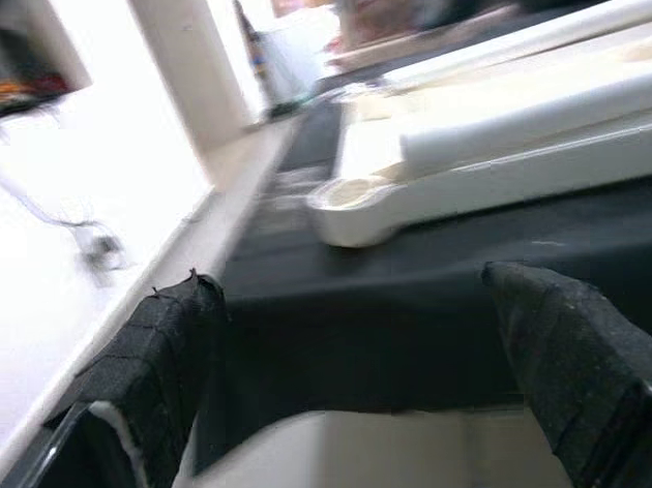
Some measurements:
Relative to the camera, the point at (341, 221) sits at a depth of thirty-one centimetres.
Given the point at (481, 233) and the point at (528, 291), the farther one from the lens is the point at (481, 233).
Between the point at (403, 210) and the point at (332, 478), the one closer to the camera is the point at (403, 210).
Measured point to point, the point at (528, 291) and the point at (332, 478) are ninety-four centimetres apart.
